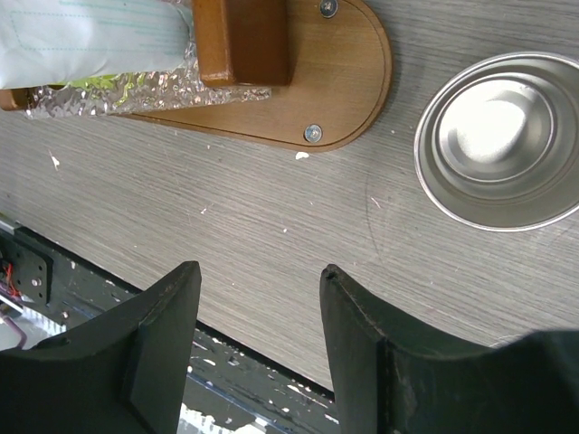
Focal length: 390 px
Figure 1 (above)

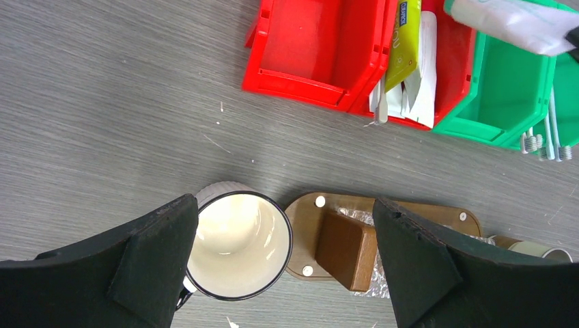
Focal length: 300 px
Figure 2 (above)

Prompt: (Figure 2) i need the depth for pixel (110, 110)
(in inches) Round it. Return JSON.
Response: {"value_in": 11}

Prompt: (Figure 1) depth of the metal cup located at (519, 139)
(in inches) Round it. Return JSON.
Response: {"value_in": 10}

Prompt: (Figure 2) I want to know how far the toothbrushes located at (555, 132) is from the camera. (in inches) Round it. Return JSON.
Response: {"value_in": 17}

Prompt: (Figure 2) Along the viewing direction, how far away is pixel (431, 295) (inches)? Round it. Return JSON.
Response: {"value_in": 3}

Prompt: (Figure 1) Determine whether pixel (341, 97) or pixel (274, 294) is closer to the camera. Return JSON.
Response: {"value": "pixel (341, 97)"}

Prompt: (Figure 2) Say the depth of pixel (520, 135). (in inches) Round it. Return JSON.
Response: {"value_in": 15}

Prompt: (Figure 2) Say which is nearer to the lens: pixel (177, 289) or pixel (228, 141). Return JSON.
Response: {"value": "pixel (177, 289)"}

